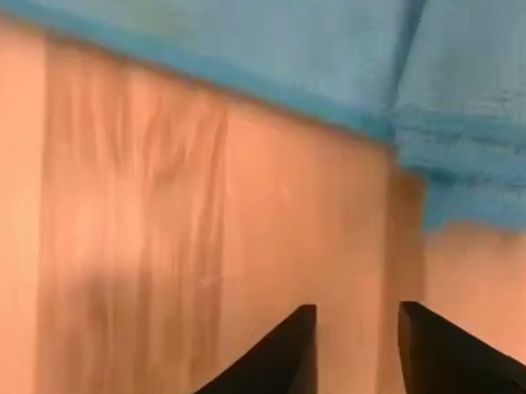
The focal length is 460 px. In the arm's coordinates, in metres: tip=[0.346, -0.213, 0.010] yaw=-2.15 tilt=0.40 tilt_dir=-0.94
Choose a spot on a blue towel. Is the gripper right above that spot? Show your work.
Blue towel: pixel (464, 72)
Going straight down, the gripper lands at: (346, 317)
Offset right in the picture ≈ 0.027 m
Offset up in the picture ≈ 0.062 m
Picture right, in the arm's axes = (cos(yaw), sin(yaw)) = (cos(-2.15), sin(-2.15)) = (-0.547, -0.837)
Picture up, in the arm's axes = (-sin(yaw), cos(yaw)) = (0.837, -0.547)
Move = offset right * picture right + offset up * picture up = 0.027 * (-0.547, -0.837) + 0.062 * (0.837, -0.547) = (0.037, -0.057) m
New position = tip + move = (0.346, -0.213) + (0.037, -0.057) = (0.383, -0.270) m
Distance to move = sqrt(0.037^2 + (-0.057)^2) = 0.068 m
Lined up (within 0.02 m)? 0.068 >= 0.02, so no
